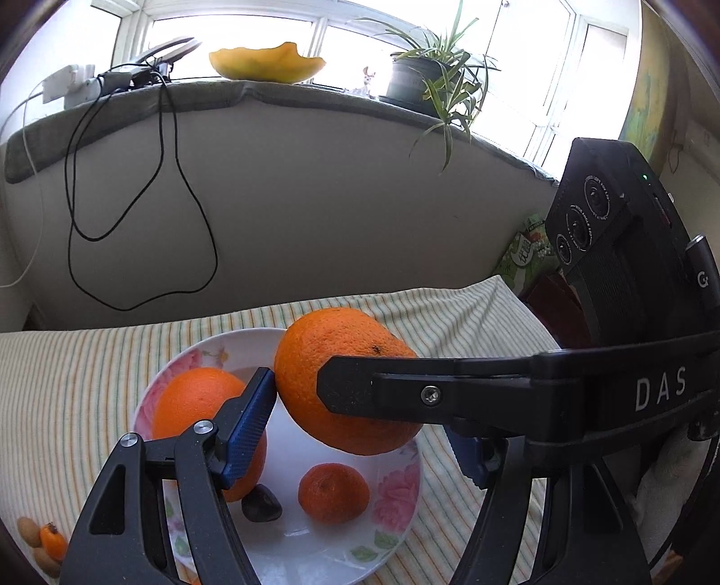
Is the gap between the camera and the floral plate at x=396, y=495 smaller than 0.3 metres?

Yes.

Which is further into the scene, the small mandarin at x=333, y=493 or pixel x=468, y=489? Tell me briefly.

The farther one is pixel x=468, y=489.

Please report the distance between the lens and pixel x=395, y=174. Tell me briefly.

Looks like 0.430 metres.

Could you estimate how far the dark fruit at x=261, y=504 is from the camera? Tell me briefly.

Roughly 0.113 metres from the viewpoint.

